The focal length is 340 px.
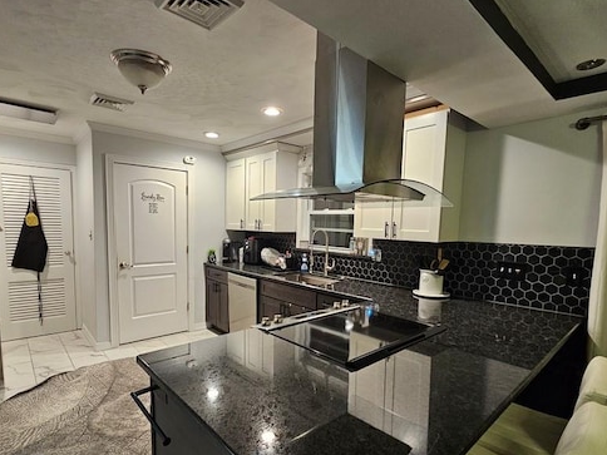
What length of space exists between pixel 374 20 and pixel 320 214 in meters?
2.48

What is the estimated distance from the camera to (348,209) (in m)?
3.22

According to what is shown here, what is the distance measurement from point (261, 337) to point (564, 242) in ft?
6.43

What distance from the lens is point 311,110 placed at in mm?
3047

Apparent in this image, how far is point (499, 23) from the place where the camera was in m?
1.32

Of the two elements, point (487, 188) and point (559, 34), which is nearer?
point (559, 34)

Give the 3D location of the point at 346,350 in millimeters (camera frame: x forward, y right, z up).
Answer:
(1408, 181, -529)

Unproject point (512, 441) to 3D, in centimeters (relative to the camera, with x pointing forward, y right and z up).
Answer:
(132, 83, -86)

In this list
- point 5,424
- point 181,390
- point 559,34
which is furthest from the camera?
point 5,424

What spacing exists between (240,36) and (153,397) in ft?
5.91

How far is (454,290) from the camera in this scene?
8.52ft

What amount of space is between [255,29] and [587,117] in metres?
1.93

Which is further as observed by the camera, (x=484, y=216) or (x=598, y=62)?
(x=484, y=216)

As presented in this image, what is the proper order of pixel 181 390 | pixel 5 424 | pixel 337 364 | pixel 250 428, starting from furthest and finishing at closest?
pixel 5 424, pixel 337 364, pixel 181 390, pixel 250 428

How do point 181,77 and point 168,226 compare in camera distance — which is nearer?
point 181,77

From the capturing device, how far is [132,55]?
203cm

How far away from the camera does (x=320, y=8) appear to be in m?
1.16

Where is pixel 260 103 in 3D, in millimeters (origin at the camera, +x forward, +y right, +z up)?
(2865, -365, 1003)

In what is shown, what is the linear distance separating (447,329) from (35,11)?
2.58 meters

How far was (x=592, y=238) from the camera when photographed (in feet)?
6.80

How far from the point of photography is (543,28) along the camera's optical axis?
1449 mm

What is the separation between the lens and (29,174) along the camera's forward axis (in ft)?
12.7

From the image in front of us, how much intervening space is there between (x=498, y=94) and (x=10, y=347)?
199 inches
